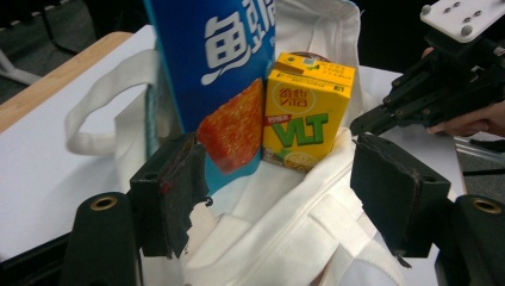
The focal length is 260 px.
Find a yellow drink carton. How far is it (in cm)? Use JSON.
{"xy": [306, 112], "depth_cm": 21.1}
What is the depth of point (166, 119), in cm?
15.6
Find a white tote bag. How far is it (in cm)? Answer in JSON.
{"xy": [286, 232], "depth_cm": 16.5}
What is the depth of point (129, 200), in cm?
6.9
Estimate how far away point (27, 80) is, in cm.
130.9
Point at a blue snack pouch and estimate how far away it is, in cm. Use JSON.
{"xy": [203, 58], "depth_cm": 14.9}
